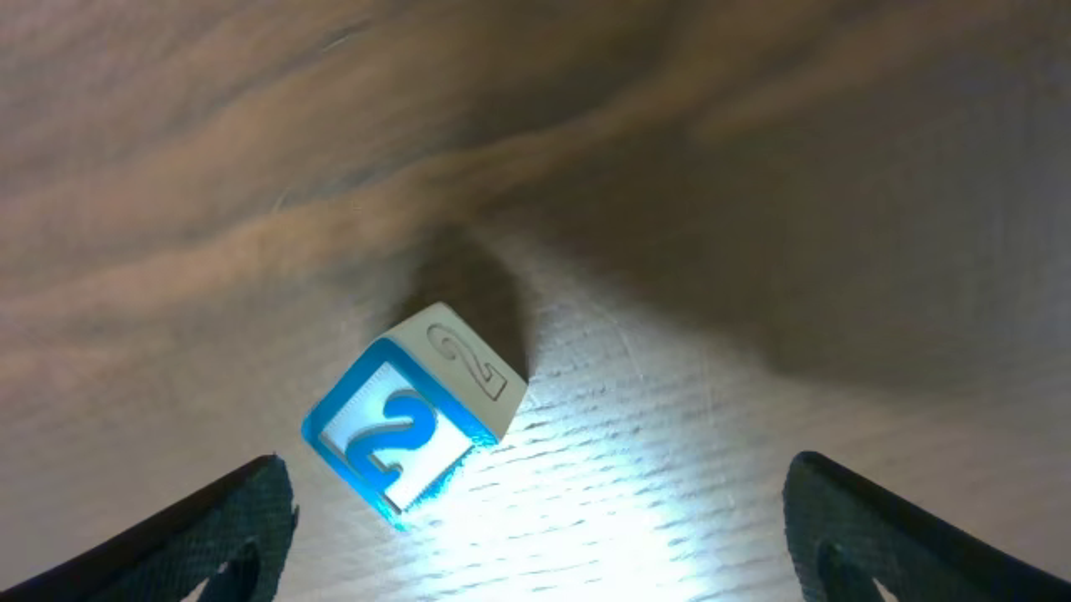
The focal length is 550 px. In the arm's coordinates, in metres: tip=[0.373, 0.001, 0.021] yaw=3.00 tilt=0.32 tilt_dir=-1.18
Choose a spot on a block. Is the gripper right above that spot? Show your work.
Block: at (422, 403)
Going straight down, the gripper lands at: (554, 427)
Error right in the picture ≈ -0.020 m
Error up in the picture ≈ 0.016 m
Picture right, in the arm's axes = (cos(yaw), sin(yaw)) = (cos(3.00), sin(3.00)) = (-0.990, 0.141)
Picture up, in the arm's axes = (-sin(yaw), cos(yaw)) = (-0.141, -0.990)
Move = error right * picture right + error up * picture up = -0.020 * (-0.990, 0.141) + 0.016 * (-0.141, -0.990) = (0.018, -0.019) m
Goal = tip + move = (0.373, 0.001) + (0.018, -0.019) = (0.391, -0.018) m
Distance to move = sqrt(0.018^2 + (-0.019)^2) = 0.026 m
Lined up (within 0.02 m)? 0.026 >= 0.02, so no
